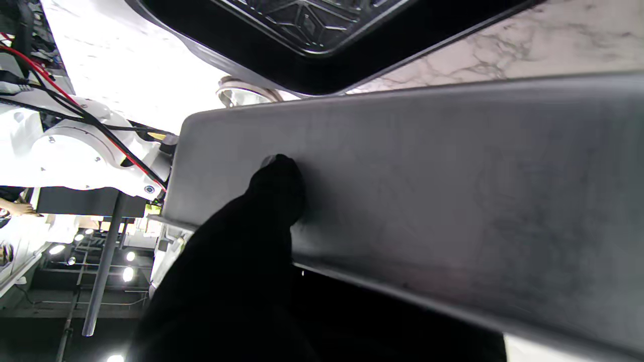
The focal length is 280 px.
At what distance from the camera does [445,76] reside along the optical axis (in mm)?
381

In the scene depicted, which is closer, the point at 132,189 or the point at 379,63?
the point at 379,63

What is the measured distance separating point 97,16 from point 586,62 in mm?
630

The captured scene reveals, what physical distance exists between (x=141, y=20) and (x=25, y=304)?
6173mm

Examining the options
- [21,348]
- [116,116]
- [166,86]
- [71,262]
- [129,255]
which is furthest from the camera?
[129,255]

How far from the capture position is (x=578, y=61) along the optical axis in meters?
0.31

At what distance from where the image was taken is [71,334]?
161.94 inches

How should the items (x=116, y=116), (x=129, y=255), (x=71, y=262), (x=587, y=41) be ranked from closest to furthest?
1. (x=587, y=41)
2. (x=116, y=116)
3. (x=71, y=262)
4. (x=129, y=255)

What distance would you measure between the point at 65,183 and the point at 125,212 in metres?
0.94

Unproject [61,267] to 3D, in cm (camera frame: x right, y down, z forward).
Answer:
(-474.0, 140.2, 505.4)

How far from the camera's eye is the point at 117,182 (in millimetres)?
343

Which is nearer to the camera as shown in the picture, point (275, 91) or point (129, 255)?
point (275, 91)

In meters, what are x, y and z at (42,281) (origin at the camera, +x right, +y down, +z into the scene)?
(-4.812, 1.571, 4.752)

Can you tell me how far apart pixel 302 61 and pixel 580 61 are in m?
0.33

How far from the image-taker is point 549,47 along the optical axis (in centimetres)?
29.9

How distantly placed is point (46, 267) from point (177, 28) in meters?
6.77

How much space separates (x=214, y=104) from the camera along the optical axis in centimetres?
62.0

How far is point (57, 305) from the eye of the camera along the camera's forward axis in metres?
4.46

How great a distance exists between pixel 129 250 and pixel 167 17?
284.77 inches

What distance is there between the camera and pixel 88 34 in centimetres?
42.8

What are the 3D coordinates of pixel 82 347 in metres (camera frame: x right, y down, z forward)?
(-3.432, 2.279, 3.970)

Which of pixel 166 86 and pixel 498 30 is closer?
pixel 498 30

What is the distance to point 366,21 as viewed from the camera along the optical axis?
1.010 feet
